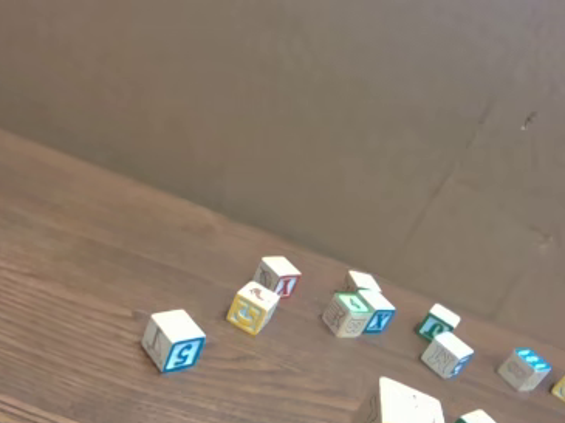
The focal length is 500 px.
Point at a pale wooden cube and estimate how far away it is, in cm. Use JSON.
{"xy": [449, 354], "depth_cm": 47.1}
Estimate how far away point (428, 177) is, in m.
0.579
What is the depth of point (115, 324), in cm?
37.8
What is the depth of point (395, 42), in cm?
52.3
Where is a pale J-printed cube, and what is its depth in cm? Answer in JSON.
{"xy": [174, 340], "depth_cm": 33.8}
